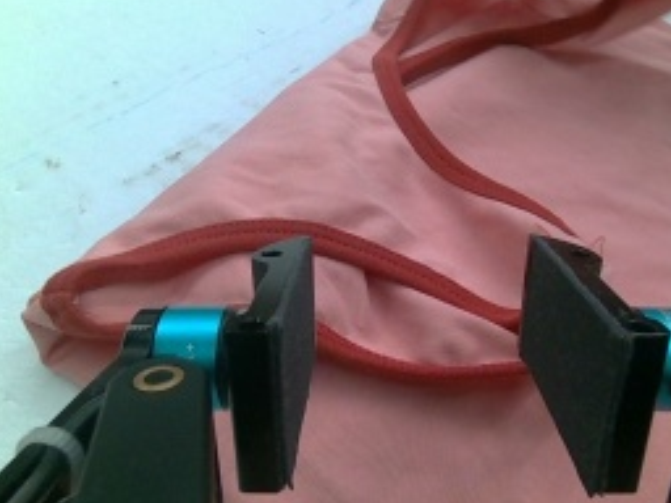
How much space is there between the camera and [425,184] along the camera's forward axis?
8.07 inches

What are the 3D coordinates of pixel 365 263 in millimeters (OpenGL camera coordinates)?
(9, -4, -169)

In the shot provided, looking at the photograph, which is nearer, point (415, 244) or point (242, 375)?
point (242, 375)

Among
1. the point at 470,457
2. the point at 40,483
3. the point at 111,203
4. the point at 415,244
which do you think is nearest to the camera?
the point at 40,483

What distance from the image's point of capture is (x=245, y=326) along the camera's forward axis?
0.08 m

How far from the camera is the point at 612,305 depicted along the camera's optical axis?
81 millimetres

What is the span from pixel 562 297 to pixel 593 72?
210mm

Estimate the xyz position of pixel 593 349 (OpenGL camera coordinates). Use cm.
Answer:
(3.8, -1.4, -8.0)

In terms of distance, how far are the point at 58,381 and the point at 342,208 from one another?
9.6 cm

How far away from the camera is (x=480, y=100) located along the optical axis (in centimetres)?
24.1

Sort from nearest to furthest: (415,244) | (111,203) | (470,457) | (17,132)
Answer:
(470,457) → (415,244) → (111,203) → (17,132)

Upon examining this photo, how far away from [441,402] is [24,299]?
13.1cm

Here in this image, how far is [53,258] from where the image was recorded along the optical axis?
0.19 metres

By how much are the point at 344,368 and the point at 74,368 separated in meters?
0.07

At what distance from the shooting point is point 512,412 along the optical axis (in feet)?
0.50

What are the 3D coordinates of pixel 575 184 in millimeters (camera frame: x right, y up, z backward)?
(93, 26, -215)

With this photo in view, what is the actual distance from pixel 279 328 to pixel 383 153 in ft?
0.46

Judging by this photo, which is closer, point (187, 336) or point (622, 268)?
point (187, 336)

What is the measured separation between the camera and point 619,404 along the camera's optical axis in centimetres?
7.4

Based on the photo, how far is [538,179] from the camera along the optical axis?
0.712 feet

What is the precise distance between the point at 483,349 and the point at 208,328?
9.6 cm

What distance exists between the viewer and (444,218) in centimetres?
19.6

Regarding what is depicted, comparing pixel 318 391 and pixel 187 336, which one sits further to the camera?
pixel 318 391
